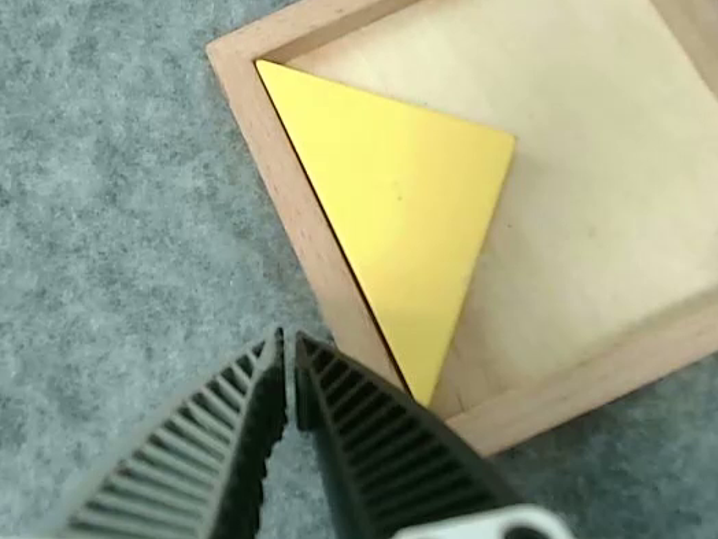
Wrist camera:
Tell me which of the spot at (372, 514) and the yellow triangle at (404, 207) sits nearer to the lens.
The spot at (372, 514).

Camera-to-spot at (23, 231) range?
151 mm.

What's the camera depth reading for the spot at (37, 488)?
137 mm.

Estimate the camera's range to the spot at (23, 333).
145 mm.

